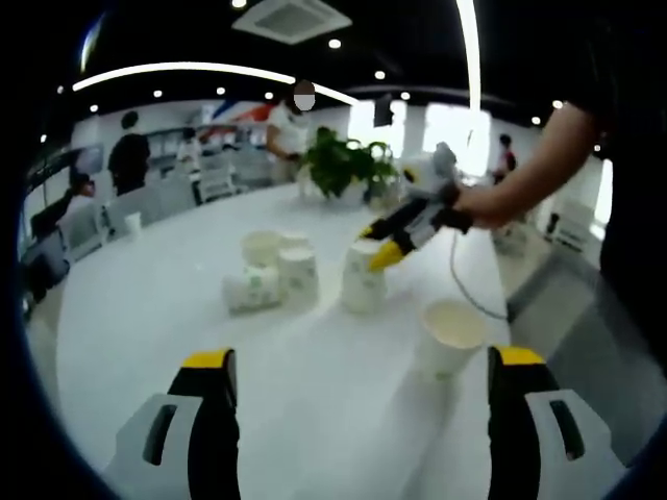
<question>Which is nearer to the camera, would you say: the spot at (x=294, y=240) or the spot at (x=430, y=145)?</question>
<answer>The spot at (x=294, y=240).</answer>
<question>Which is closest to the camera between the spot at (x=254, y=393) and the spot at (x=534, y=168)?</question>
<answer>The spot at (x=254, y=393).</answer>
<question>How far off is the spot at (x=465, y=205) from whoever took this picture?</question>
<answer>~28.6 cm.</answer>
